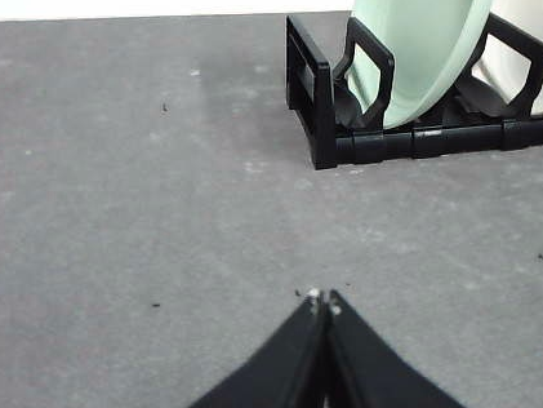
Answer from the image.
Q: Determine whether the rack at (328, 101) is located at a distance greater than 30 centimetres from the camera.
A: Yes
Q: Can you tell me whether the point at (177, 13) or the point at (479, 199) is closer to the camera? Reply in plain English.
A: Of the point at (177, 13) and the point at (479, 199), nearest the camera position is the point at (479, 199).
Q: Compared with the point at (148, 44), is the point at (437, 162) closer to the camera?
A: Yes
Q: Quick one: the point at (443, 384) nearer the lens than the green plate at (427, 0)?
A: Yes
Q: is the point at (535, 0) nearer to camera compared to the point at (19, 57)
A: Yes
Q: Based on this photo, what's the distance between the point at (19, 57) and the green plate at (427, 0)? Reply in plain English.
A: The straight-line distance between the point at (19, 57) and the green plate at (427, 0) is 41.1 centimetres.
